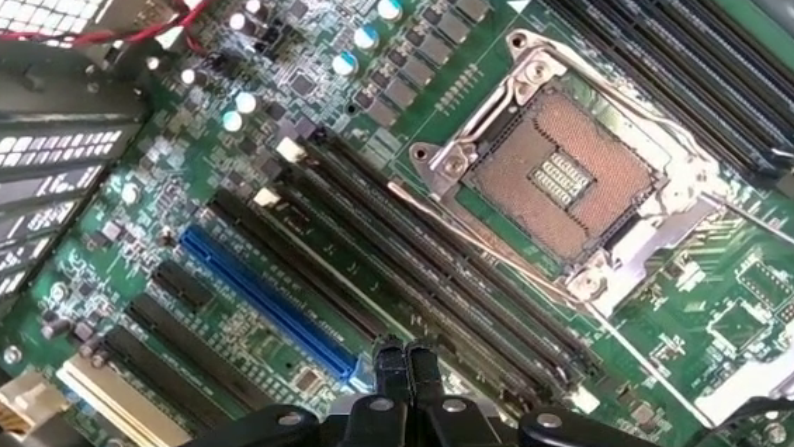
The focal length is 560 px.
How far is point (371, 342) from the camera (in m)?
0.23
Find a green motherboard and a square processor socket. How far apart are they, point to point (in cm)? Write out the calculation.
Green motherboard: pixel (711, 309), depth ~ 21.6 cm
Square processor socket: pixel (565, 180), depth ~ 21.4 cm
Difference across the image ~ 7.8 cm
Depth difference = 21.6 - 21.4 = 0.2 cm
Total distance = sqrt(difference across the image**2 + depth difference**2) = sqrt(7.8**2 + 0.2**2) = 7.8 cm
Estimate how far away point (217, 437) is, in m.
0.10
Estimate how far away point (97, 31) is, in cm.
19.4
